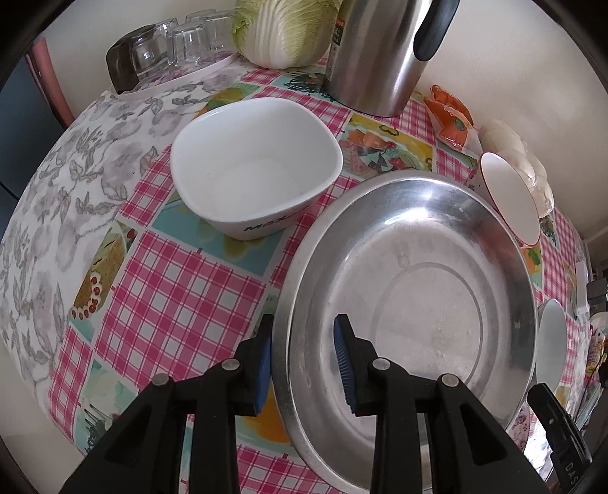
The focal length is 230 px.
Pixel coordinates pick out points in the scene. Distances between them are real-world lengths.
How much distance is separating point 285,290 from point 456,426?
8.9 cm

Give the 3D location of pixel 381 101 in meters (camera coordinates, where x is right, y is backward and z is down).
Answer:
(0.100, -0.234, -0.204)

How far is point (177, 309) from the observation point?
0.16 m

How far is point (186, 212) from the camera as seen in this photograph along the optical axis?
0.594 feet

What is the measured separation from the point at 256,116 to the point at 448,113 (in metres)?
0.26

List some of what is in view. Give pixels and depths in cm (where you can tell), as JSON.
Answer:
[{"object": "cabbage", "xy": [281, 30]}, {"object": "orange packet", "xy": [452, 117], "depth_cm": 22.1}, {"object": "large steel plate", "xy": [425, 288], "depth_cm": 15.2}, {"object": "square white bowl", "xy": [254, 167], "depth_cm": 19.7}]

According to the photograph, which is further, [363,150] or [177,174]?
[363,150]

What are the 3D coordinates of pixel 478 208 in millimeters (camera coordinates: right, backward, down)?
(144, -149, -43)

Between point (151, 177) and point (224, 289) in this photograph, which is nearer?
point (224, 289)

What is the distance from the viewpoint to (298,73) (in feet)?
0.90

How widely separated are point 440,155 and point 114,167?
0.40m

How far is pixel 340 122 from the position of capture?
236mm

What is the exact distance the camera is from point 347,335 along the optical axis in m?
0.10

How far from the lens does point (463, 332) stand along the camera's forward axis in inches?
5.78

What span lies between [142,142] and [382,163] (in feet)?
0.91

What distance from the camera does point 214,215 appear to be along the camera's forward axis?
11.6 cm

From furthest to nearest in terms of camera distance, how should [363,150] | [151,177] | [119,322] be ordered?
[363,150], [151,177], [119,322]

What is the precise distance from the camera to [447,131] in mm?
225
